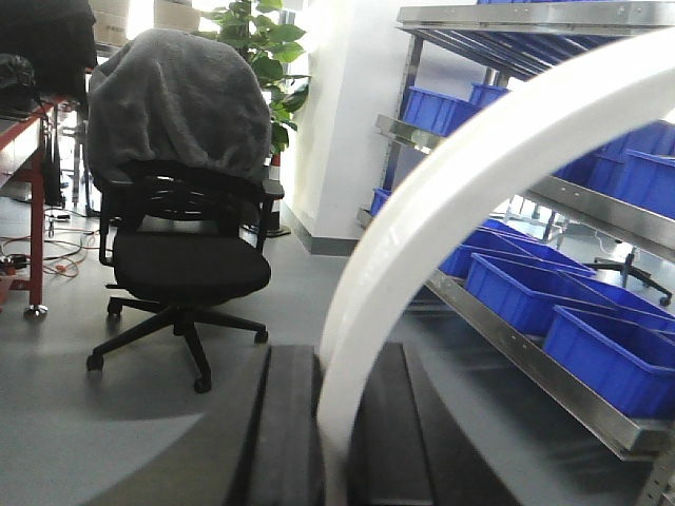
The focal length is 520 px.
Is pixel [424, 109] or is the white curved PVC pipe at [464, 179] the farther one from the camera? pixel [424, 109]
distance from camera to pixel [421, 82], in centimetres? 273.8 cm
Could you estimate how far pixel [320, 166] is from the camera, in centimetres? 283.8 cm
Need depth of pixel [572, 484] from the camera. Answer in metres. 1.643 m
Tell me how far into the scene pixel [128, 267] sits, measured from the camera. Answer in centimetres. 160.6 cm
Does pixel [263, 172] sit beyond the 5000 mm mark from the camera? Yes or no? no
